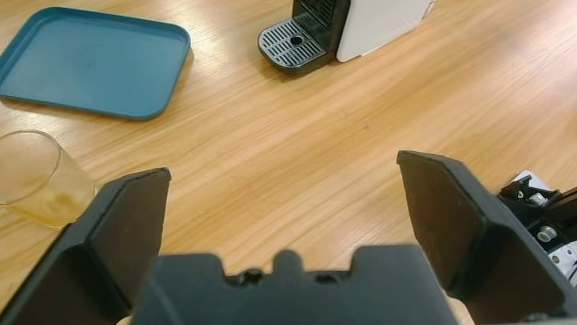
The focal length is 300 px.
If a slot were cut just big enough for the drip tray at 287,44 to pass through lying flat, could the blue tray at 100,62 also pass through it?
no
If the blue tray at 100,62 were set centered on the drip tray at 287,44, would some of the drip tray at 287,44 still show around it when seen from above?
no
